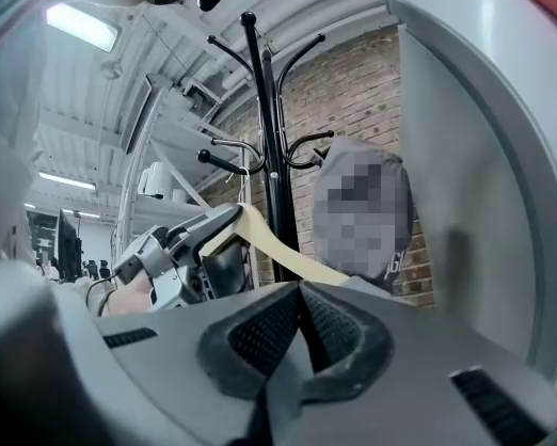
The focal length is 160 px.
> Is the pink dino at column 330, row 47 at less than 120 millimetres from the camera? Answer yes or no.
No pink dino in view.
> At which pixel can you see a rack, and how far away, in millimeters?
column 270, row 148, 281 millimetres
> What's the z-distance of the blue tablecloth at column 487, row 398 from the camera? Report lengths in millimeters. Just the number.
No blue tablecloth in this image.
